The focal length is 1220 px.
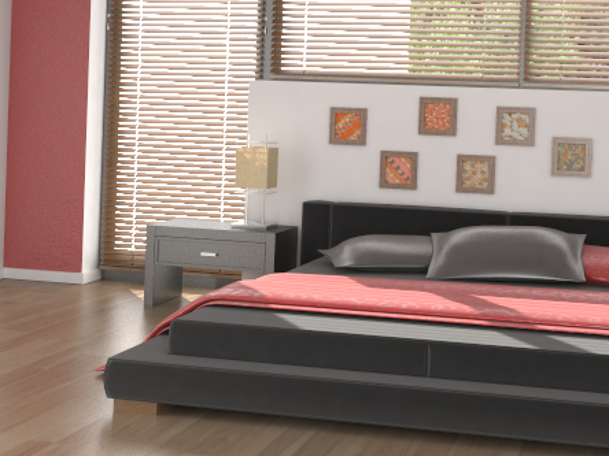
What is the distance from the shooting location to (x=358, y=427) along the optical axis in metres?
4.17

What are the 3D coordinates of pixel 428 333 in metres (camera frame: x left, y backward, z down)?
(-0.43, -4.22, 0.36)

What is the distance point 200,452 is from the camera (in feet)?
12.6

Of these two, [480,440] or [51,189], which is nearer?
[480,440]

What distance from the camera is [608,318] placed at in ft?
14.2

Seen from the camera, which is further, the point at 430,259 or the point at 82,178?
the point at 82,178

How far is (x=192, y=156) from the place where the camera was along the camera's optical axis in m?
7.10

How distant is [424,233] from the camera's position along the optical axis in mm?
6216

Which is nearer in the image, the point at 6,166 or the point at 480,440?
the point at 480,440

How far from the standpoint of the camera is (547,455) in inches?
153

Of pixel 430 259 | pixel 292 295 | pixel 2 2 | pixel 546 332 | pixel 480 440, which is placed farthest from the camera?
pixel 2 2

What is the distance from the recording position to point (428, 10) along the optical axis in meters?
6.58

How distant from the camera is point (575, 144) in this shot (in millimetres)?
6141

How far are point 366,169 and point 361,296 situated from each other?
1915 mm

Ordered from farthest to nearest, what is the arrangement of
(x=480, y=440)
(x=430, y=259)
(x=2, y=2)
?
(x=2, y=2), (x=430, y=259), (x=480, y=440)

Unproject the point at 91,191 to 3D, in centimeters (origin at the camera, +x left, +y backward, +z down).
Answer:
(123, -713, -22)

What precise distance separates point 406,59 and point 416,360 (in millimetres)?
2933

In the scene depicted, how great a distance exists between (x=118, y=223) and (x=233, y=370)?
3198 millimetres

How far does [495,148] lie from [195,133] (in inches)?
70.8

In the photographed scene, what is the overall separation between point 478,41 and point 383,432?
3.05 metres

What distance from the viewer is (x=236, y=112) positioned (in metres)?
6.94

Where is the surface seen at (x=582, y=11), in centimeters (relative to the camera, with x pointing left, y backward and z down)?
(-149, -639, -116)

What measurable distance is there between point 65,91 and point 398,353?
3.57 m
